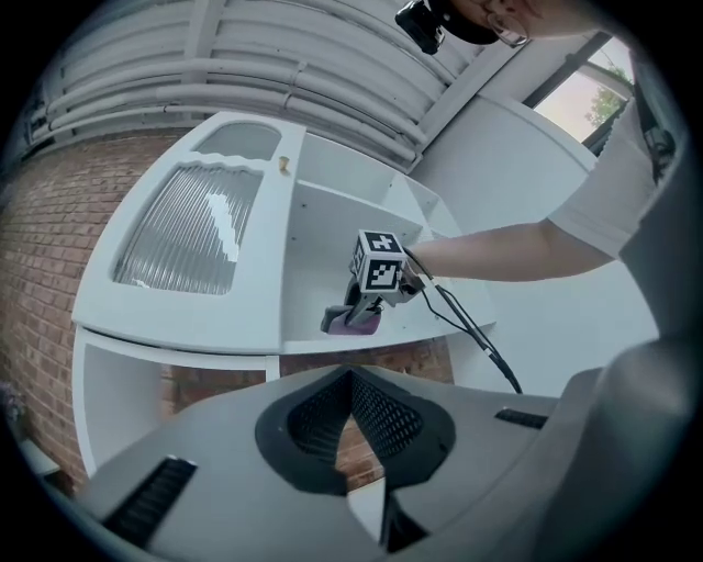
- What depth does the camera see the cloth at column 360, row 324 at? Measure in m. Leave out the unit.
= 0.347
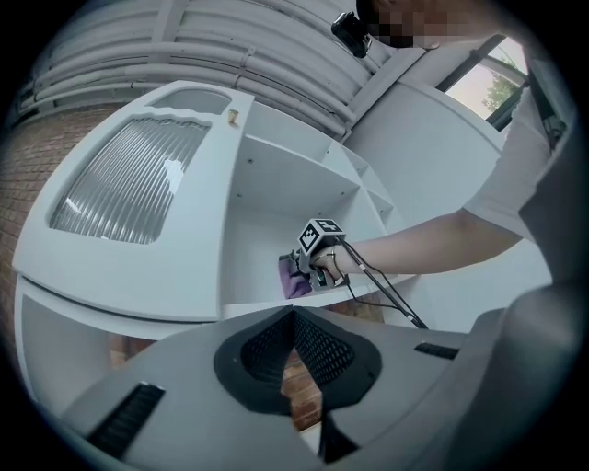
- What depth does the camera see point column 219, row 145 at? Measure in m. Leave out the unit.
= 0.176
